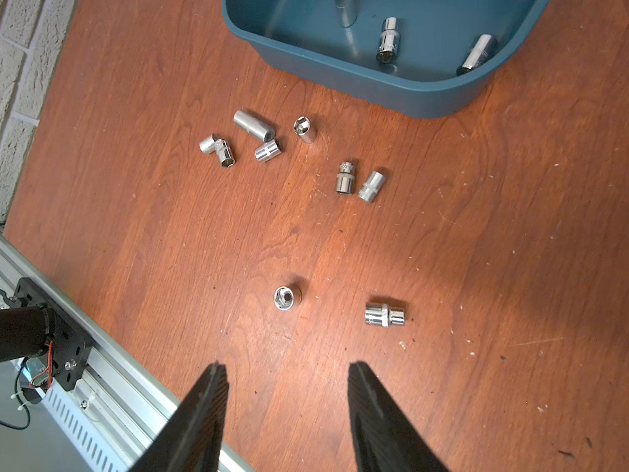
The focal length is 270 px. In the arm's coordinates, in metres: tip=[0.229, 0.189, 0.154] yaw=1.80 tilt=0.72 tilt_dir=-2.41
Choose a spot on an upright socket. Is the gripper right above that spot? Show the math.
Upright socket: at (288, 297)
Spot straight below the gripper: (360, 317)
Gap right in the image ≈ -0.063 m
Gap up in the image ≈ 0.014 m
Image right, in the arm's axes = (cos(yaw), sin(yaw)) = (cos(1.80), sin(1.80)) = (-0.227, 0.974)
Image up, in the arm's axes = (-sin(yaw), cos(yaw)) = (-0.974, -0.227)
Move = gap right · image right + gap up · image up = -0.063 · (-0.227, 0.974) + 0.014 · (-0.974, -0.227) = (0.001, -0.065) m
Target = tip + move = (0.229, 0.189) + (0.001, -0.065) = (0.230, 0.124) m
Distance to move = √(0.001² + (-0.065)²) = 0.065 m
Lined up (within 0.02 m)? 0.065 ≥ 0.02, so no
